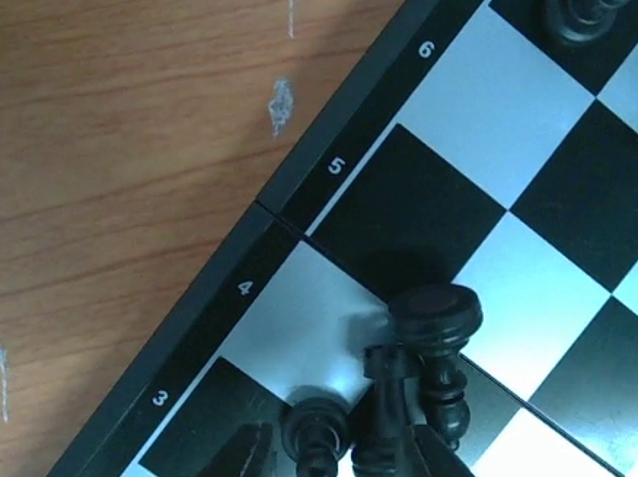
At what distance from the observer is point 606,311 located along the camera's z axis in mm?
129

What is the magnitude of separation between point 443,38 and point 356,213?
42mm

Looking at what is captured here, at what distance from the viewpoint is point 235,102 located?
0.14 m

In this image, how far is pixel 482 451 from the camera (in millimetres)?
130

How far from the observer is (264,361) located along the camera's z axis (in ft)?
0.42

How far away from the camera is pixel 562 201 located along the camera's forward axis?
0.13 metres

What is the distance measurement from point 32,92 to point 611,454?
16.2cm

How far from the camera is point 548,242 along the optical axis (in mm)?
127

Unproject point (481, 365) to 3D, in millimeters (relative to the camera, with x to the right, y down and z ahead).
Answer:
(37, 29, 129)

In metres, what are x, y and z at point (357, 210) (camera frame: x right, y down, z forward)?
(0.008, -0.006, 0.125)

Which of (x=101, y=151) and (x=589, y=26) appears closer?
(x=589, y=26)

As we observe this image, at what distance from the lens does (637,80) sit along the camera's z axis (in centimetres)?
12.5

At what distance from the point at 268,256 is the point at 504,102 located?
62mm

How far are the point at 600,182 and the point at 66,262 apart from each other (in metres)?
0.13

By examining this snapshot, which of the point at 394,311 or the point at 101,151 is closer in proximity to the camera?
the point at 394,311

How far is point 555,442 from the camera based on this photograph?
13.1 cm
